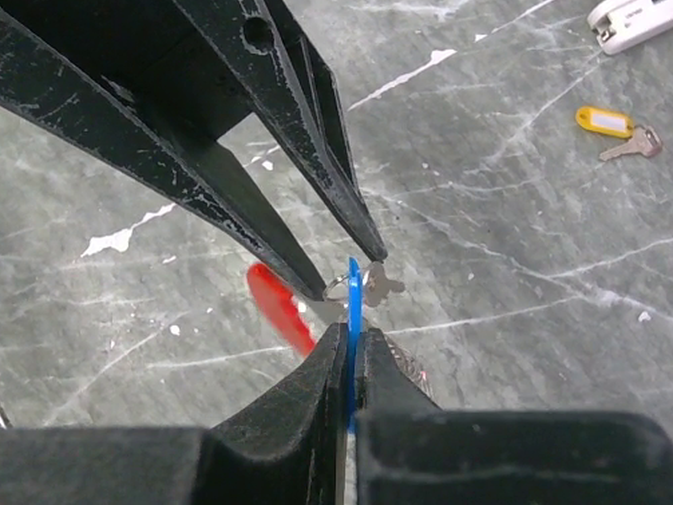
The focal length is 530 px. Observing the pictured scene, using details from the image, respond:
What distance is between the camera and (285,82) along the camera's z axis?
5.89 inches

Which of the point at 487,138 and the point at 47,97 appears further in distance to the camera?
the point at 487,138

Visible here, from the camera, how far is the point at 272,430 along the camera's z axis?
0.077m

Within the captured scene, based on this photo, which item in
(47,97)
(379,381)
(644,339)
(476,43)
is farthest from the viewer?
(476,43)

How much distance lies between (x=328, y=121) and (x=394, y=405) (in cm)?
13.5

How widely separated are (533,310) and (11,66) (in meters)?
0.359

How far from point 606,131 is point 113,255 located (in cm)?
39.4

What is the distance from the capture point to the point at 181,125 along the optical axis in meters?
0.182

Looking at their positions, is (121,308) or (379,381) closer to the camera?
(379,381)

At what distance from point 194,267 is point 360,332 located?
0.292 meters

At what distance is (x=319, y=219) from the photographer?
407 millimetres

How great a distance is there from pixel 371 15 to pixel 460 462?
1.464 ft

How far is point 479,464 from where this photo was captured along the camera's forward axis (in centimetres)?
3.1

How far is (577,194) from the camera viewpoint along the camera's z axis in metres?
0.405

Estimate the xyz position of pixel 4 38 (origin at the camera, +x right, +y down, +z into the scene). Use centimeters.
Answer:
(-7.5, -4.8, 12.6)

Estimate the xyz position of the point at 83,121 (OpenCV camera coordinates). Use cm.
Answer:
(-6.6, -3.4, 14.5)

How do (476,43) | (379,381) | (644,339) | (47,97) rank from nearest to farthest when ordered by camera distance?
(379,381), (47,97), (644,339), (476,43)

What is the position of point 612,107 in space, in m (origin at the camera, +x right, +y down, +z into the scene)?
(0.224, -0.118, 0.414)

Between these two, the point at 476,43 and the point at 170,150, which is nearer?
the point at 170,150

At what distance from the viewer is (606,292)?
1.294ft

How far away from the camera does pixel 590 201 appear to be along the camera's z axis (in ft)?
1.325

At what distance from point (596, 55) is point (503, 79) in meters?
0.082

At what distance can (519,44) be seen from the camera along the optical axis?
0.422m
